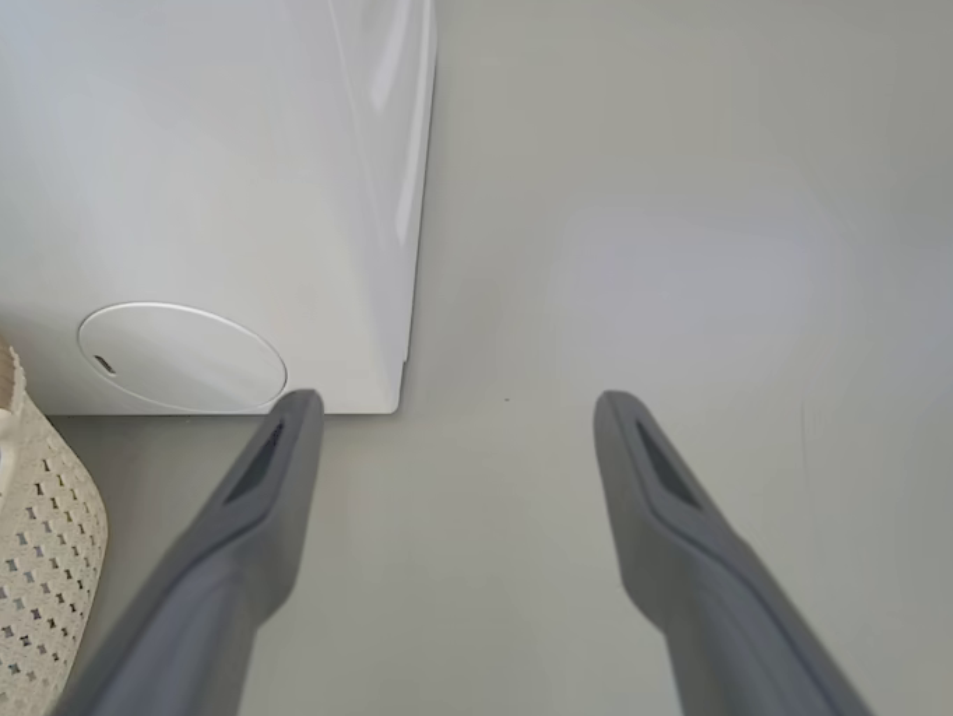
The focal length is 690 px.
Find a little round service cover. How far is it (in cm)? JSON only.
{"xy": [183, 357], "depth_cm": 34.0}
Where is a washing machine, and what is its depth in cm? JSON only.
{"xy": [101, 79], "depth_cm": 21.3}
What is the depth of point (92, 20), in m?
0.197
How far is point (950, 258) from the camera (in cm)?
43.0
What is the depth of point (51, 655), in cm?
30.7
